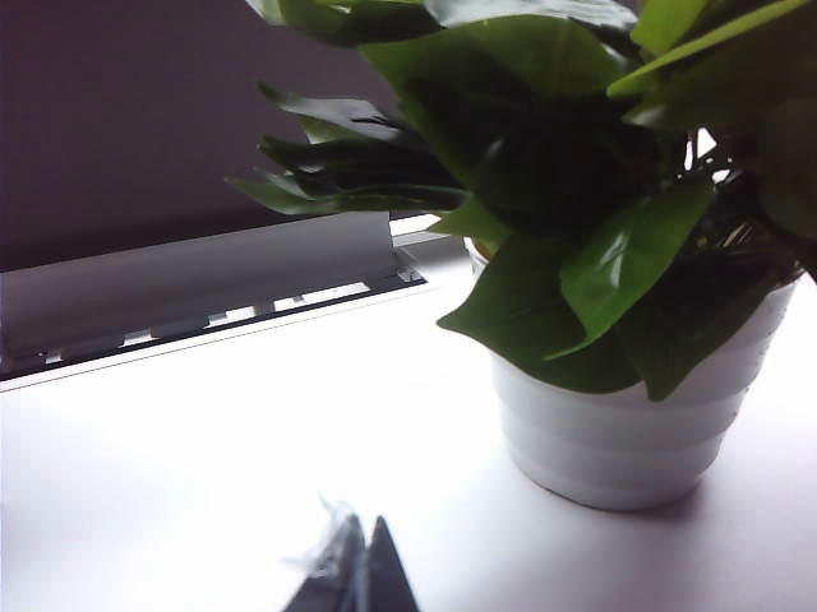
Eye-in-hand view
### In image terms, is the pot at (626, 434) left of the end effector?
no

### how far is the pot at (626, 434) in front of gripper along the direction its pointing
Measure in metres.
about 0.147m

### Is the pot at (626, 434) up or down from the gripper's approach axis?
down

